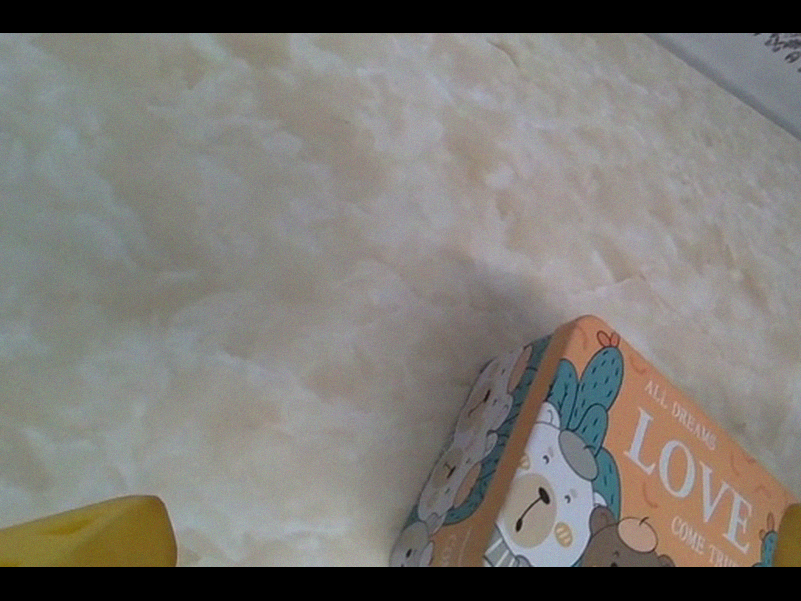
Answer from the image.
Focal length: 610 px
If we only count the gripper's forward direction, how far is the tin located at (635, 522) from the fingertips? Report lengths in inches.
4.5 inches
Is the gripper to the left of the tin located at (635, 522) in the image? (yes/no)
yes
